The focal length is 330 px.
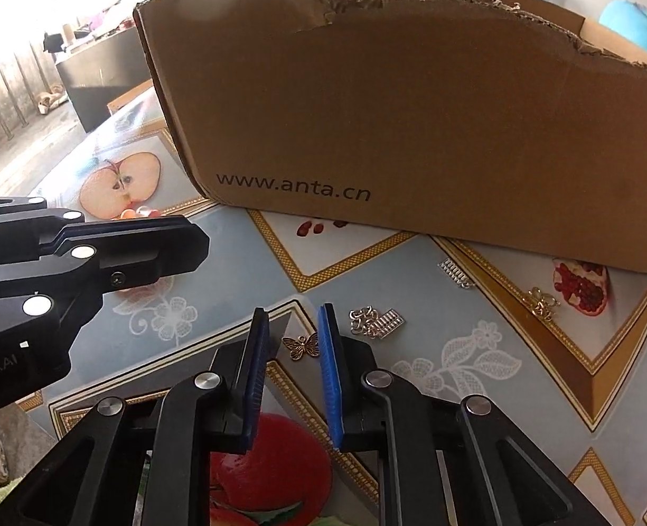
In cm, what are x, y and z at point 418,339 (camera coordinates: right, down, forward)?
(3.8, 3.1, 12.5)

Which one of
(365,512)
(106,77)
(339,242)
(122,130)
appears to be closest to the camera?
(365,512)

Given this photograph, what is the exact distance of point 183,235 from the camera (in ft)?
0.356

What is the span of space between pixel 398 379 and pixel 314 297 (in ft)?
0.206

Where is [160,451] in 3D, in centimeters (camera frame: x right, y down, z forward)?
(-3.3, 4.0, 5.3)

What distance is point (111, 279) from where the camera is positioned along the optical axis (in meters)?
0.082

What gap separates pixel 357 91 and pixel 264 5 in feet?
0.142

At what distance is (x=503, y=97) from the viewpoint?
87mm

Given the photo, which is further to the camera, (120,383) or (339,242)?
(339,242)

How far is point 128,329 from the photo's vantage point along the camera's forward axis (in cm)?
12.6

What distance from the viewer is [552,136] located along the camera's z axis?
3.61 inches

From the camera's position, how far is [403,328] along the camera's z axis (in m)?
0.128

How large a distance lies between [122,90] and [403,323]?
61.95 inches

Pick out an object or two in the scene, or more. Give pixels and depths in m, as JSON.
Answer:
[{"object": "clasp", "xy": [543, 301], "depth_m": 0.131}, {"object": "small bronze butterfly charm", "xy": [301, 348], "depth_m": 0.125}, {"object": "small silver bar", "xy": [456, 272], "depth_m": 0.142}]

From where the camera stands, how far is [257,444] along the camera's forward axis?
3.97 inches

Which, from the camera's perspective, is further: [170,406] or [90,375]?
[90,375]

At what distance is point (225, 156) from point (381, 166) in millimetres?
70

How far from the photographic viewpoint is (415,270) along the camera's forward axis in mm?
144
